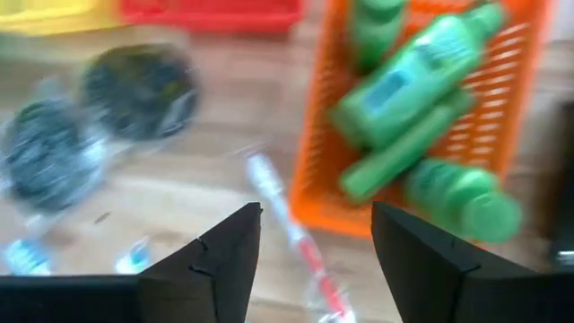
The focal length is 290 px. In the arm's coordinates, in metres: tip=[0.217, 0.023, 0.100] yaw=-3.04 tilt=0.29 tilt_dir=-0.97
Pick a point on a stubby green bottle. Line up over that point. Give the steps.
Stubby green bottle: at (393, 98)
Spot straight below the gripper: (327, 172)
Error right in the picture ≈ 0.037 m
Error up in the picture ≈ 0.048 m
Picture right, in the arm's axes = (cos(yaw), sin(yaw)) = (cos(-3.04), sin(-3.04)) = (-0.995, -0.101)
Picture up, in the arm's axes = (-sin(yaw), cos(yaw)) = (0.101, -0.995)
Move = error right × picture right + error up × picture up = 0.037 × (-0.995, -0.101) + 0.048 × (0.101, -0.995) = (-0.032, -0.051) m
Goal = tip + move = (0.217, 0.023) + (-0.032, -0.051) = (0.185, -0.028) m
Distance to move = √((-0.032)² + (-0.051)²) = 0.060 m
Lined up before the move (within 0.02 m)? 0.060 ≥ 0.02, so no
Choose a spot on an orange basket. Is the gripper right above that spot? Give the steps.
Orange basket: at (479, 143)
Spot straight below the gripper: (327, 172)
Error right in the picture ≈ 0.094 m
Error up in the picture ≈ 0.023 m
Picture right, in the arm's axes = (cos(yaw), sin(yaw)) = (cos(-3.04), sin(-3.04)) = (-0.995, -0.101)
Picture up, in the arm's axes = (-sin(yaw), cos(yaw)) = (0.101, -0.995)
Move = error right × picture right + error up × picture up = 0.094 × (-0.995, -0.101) + 0.023 × (0.101, -0.995) = (-0.091, -0.032) m
Goal = tip + move = (0.217, 0.023) + (-0.091, -0.032) = (0.126, -0.009) m
Distance to move = √((-0.091)² + (-0.032)²) = 0.096 m
Lined up (within 0.02 m)? 0.096 ≥ 0.02, so no
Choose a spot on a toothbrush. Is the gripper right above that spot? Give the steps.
Toothbrush: at (262, 173)
Spot straight below the gripper: (327, 172)
Error right in the picture ≈ -0.047 m
Error up in the picture ≈ -0.001 m
Picture right, in the arm's axes = (cos(yaw), sin(yaw)) = (cos(-3.04), sin(-3.04)) = (-0.995, -0.101)
Picture up, in the arm's axes = (-sin(yaw), cos(yaw)) = (0.101, -0.995)
Move = error right × picture right + error up × picture up = -0.047 × (-0.995, -0.101) + (-0.001) × (0.101, -0.995) = (0.047, 0.006) m
Goal = tip + move = (0.217, 0.023) + (0.047, 0.006) = (0.264, 0.029) m
Distance to move = √(0.047² + 0.006²) = 0.047 m
Lined up (within 0.02 m)? 0.047 ≥ 0.02, so no
